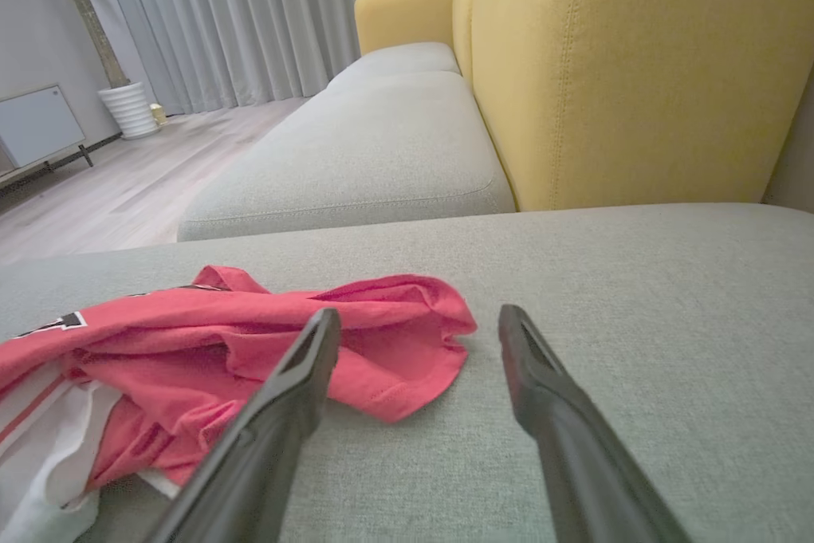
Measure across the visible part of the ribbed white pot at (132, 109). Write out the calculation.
Physical size: about 28.6 cm
Opposite edges: (113, 117), (149, 103)
Size in pixels = sqrt((149 - 113)^2 + (117 - 103)^2) = 39 px
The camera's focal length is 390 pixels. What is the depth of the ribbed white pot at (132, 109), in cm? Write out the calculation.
Depth = focal length * physical size / size in pixels = 390 * 28.6 / 39 = 286.0 cm
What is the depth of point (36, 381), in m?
0.197
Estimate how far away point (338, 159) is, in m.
0.679
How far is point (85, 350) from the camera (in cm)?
19.9
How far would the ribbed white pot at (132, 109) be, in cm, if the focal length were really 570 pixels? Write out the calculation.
Depth = focal length * physical size / size in pixels = 570 * 28.6 / 39 = 418.0 cm
